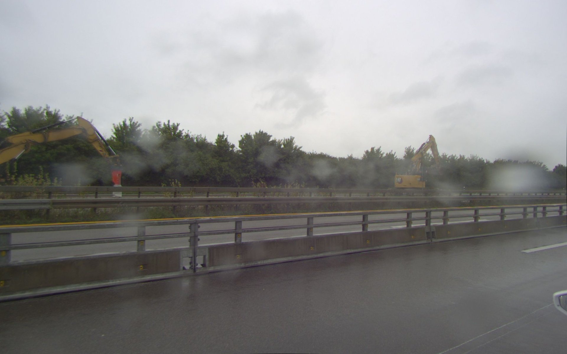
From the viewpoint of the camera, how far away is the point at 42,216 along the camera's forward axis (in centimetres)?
1008

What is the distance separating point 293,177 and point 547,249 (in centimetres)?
3543

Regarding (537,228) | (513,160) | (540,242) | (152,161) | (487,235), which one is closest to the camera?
(540,242)

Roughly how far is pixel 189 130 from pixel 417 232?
34767 mm

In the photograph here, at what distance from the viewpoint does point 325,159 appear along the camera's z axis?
46541mm

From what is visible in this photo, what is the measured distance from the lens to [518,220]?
390 inches

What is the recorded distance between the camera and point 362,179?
50.2 metres

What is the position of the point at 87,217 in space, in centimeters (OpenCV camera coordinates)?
(-687, 128, 1007)

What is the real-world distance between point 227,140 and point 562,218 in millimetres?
34317

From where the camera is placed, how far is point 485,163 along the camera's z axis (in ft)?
230

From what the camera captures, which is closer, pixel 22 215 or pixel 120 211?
pixel 22 215

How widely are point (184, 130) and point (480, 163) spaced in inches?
2588

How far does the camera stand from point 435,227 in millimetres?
7717

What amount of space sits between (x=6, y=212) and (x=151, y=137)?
2609 centimetres

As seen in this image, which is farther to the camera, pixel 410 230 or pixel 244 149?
pixel 244 149

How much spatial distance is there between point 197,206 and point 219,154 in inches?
1064

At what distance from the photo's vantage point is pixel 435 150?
41150 mm

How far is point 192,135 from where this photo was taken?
123 ft

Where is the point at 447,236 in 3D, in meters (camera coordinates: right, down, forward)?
(4.40, 1.49, 7.92)

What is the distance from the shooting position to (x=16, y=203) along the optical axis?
9.09 m

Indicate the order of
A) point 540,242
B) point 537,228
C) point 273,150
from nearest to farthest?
point 540,242, point 537,228, point 273,150

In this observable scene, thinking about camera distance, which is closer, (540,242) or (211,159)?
(540,242)

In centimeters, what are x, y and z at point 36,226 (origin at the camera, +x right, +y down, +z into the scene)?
(-716, 129, 835)
